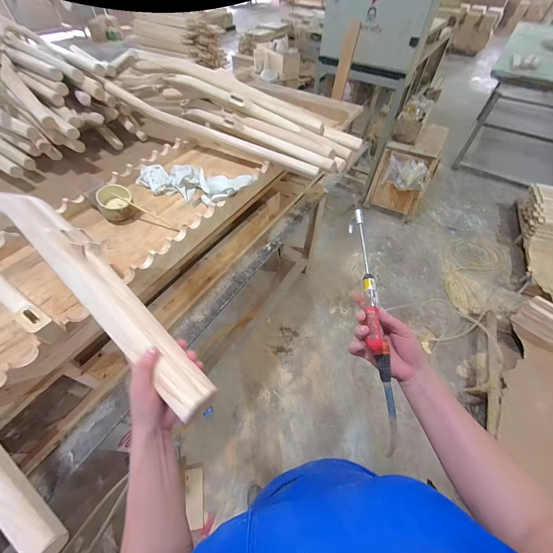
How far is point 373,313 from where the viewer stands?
0.39 meters

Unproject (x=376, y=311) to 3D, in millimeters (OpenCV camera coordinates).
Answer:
(153, 53, 395)

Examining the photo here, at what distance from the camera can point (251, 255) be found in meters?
0.89

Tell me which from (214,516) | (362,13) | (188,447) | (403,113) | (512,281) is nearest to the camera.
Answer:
(214,516)

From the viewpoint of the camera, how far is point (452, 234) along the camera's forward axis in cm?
202.3

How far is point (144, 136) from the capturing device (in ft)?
3.20

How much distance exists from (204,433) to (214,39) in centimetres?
193.3

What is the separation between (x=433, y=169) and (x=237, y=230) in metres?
1.85

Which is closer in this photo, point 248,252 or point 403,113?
point 248,252

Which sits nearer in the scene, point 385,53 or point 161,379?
point 161,379

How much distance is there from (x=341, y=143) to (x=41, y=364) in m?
0.89

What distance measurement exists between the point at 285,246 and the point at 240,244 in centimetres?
109.0

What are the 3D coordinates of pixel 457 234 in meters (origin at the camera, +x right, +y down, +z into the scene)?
(1.427, -0.335, 2.027)

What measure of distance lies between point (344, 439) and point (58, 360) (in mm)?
1186

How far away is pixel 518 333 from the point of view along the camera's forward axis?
1475 millimetres

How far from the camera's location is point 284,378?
4.439 ft

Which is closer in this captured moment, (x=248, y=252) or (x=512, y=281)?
(x=248, y=252)

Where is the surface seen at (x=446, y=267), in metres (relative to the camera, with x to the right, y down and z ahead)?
(1.215, -0.064, 1.838)

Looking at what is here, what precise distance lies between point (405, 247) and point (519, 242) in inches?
32.50

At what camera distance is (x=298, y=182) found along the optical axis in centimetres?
109.1

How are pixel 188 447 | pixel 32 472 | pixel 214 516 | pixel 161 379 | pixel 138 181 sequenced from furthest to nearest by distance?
1. pixel 188 447
2. pixel 214 516
3. pixel 138 181
4. pixel 32 472
5. pixel 161 379

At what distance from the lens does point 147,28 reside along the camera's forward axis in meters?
1.23

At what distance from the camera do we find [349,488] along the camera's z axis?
254mm
